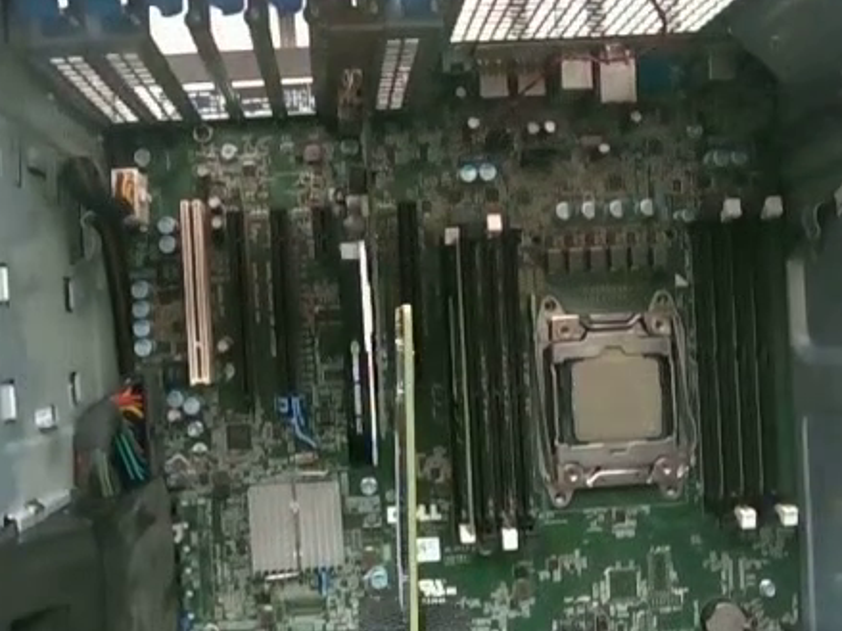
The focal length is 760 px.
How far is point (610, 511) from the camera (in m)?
0.375
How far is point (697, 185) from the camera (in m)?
0.374
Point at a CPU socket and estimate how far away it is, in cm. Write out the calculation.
Pixel: (614, 374)
Opposite edges: (607, 314), (622, 486)
Size in pixels = √((622 - 607)² + (486 - 314)²) = 173 px
True size ≈ 8.4 cm
Depth = focal length × true size / size in pixels = 760 × 8.4 / 173 = 36.9 cm
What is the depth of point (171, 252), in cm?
36.3
